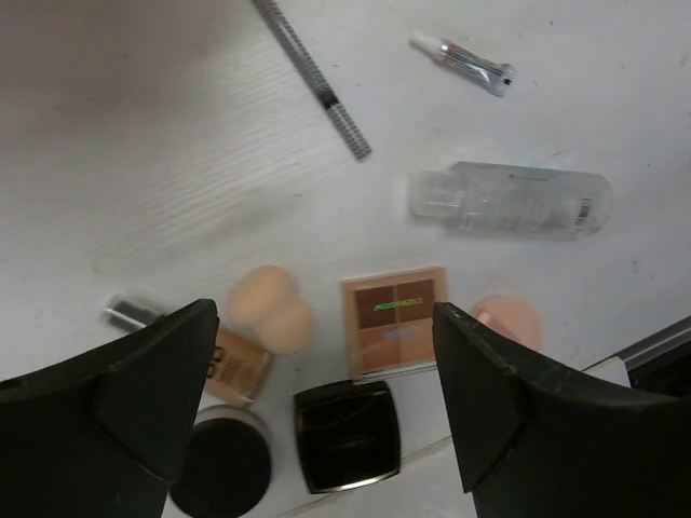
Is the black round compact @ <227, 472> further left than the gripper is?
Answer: Yes.
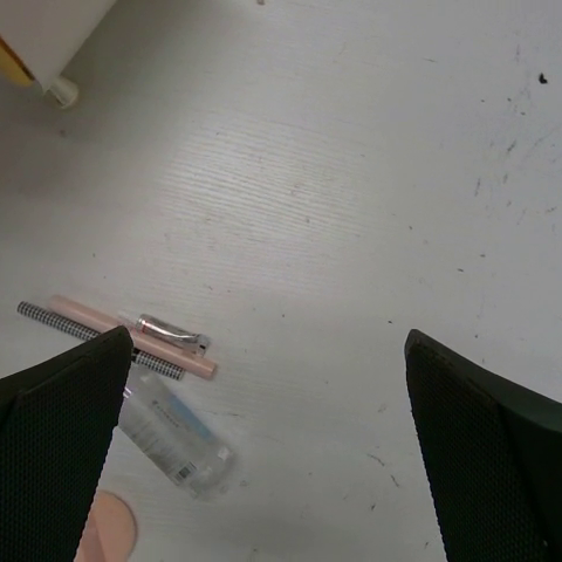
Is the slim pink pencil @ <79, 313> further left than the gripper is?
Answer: Yes.
